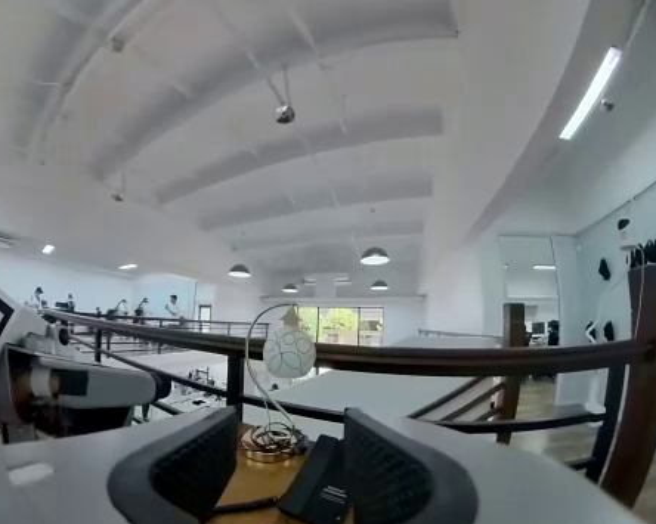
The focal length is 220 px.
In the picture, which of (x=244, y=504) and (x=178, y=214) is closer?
(x=244, y=504)

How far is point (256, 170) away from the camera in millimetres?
4179

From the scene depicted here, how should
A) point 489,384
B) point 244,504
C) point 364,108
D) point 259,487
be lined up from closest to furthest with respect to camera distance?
point 244,504, point 259,487, point 489,384, point 364,108

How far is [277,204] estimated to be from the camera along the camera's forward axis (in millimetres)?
5280

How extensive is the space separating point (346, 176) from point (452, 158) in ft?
6.58

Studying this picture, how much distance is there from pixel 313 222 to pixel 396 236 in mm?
2210

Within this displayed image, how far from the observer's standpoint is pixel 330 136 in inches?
141.13

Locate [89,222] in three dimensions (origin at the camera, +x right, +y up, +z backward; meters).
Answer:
(-5.773, 1.296, -3.740)

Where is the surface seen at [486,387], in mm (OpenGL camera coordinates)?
(1554, -1102, -1734)

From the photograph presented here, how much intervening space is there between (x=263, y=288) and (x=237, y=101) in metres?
5.25

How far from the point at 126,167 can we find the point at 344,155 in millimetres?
4238

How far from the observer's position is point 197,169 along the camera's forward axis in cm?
394.4

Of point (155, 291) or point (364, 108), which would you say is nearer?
point (364, 108)

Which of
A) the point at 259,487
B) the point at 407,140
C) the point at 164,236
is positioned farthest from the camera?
the point at 164,236

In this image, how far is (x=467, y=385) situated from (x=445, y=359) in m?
1.71

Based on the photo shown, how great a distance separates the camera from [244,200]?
16.463 feet

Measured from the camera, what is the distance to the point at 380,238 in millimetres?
6066

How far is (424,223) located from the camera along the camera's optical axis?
567.2cm

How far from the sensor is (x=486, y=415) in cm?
162.1

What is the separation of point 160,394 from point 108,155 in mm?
5220

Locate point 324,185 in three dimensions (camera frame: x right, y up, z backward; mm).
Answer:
(-54, 1618, -4719)

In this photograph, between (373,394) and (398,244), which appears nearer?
(373,394)

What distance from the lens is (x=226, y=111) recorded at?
2.86m
